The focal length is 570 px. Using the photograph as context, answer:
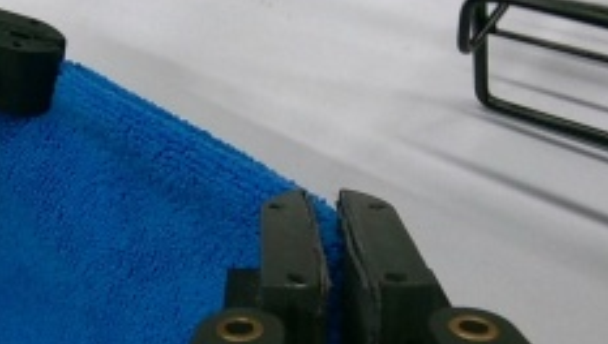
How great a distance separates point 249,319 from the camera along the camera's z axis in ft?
0.22

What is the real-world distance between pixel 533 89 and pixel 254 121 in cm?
9.9

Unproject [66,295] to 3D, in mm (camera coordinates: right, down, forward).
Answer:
(-71, 37, 165)

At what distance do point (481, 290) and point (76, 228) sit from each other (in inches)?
4.70

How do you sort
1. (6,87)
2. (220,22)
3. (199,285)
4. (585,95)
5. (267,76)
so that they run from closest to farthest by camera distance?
(199,285)
(6,87)
(585,95)
(267,76)
(220,22)

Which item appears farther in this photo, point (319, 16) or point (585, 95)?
point (319, 16)

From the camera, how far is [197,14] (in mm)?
273

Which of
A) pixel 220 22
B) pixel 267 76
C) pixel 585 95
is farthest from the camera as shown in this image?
pixel 220 22

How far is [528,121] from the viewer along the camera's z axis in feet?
0.62

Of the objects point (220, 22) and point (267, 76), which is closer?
point (267, 76)

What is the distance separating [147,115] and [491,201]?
4.14 inches

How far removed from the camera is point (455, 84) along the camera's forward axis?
0.21m

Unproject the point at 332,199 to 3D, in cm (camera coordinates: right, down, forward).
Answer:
(0.9, 0.9, 18.8)

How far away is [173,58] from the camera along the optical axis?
0.842 ft

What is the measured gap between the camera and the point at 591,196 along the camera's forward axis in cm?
16.7

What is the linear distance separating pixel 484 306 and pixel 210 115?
12.7 cm

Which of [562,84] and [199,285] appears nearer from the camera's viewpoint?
[199,285]

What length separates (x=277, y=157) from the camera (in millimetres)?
205

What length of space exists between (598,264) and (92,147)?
5.80 inches

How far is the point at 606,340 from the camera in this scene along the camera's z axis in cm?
14.2

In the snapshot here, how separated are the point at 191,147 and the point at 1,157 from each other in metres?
0.09

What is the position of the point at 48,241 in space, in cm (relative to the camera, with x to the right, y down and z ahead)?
(-8.0, 2.2, 17.3)

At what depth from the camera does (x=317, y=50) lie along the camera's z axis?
0.771 feet
